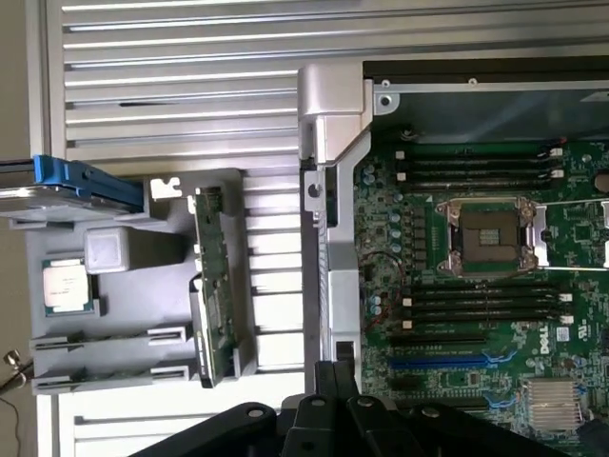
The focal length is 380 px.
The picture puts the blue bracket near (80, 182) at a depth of 0.244 m.
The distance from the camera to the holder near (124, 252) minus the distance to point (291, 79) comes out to -0.151 m.
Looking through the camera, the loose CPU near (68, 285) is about 0.355 m away.
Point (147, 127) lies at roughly 0.386 m from the camera.
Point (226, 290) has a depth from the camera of 0.342 m.
